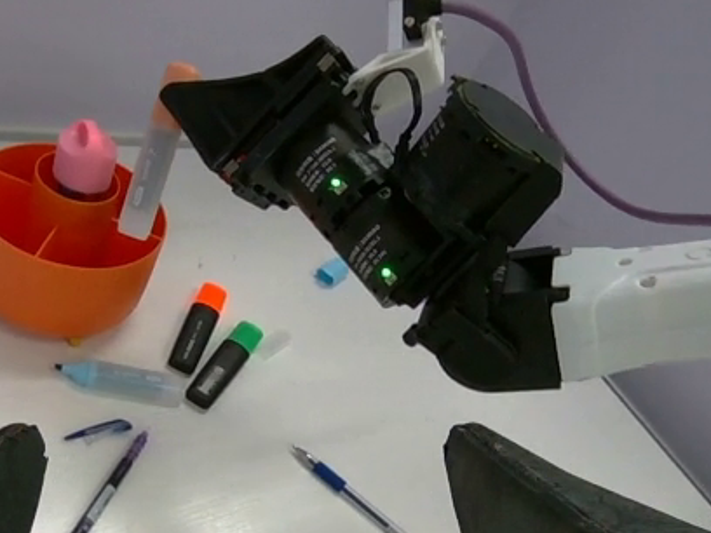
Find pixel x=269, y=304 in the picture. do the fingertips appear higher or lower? Lower
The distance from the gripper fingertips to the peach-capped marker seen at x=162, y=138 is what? About 0.360 m
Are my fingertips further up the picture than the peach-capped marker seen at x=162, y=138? No
